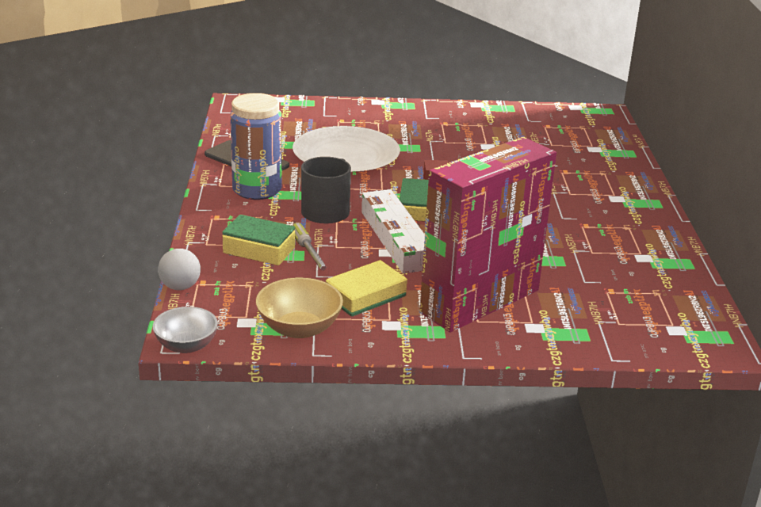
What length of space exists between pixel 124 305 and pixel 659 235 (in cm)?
152.0

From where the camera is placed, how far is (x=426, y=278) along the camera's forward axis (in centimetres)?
146.5

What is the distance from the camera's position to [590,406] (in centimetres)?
241.0

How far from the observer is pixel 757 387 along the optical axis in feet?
4.681

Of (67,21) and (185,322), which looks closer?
(185,322)

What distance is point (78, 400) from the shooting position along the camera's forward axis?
2.450 metres

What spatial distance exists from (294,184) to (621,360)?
2.114ft

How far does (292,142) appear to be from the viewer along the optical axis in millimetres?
1959

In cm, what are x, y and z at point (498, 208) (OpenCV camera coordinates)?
(15.0, -5.7, 142.1)

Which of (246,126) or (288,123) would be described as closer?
(246,126)

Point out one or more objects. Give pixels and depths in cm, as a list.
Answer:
- box [485, 231]: 142.3 cm
- sponge [258, 239]: 158.3 cm

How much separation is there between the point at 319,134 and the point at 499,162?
60.6cm

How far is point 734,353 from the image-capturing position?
144.8 cm

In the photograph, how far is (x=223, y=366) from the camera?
1.388 meters

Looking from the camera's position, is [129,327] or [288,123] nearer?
[288,123]

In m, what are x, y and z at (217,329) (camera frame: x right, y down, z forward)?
(-0.212, 0.098, 1.450)

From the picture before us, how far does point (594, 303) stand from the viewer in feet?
5.056

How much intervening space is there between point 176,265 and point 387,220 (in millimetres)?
330
